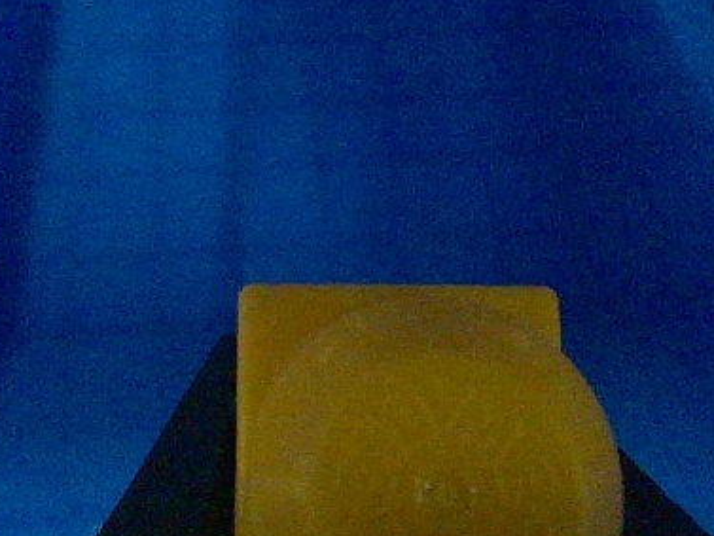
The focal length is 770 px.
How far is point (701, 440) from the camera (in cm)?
25.2
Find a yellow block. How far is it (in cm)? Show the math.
Position in the image: (432, 489)
Opposite edges: (239, 459), (616, 459)
Size in the image = 616 - 239 = 377 px
True size ~ 3.2 cm
Depth = focal length * true size / size in the image = 770 * 3.2 / 377 = 6.5 cm
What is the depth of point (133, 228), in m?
0.296
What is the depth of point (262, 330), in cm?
7.4
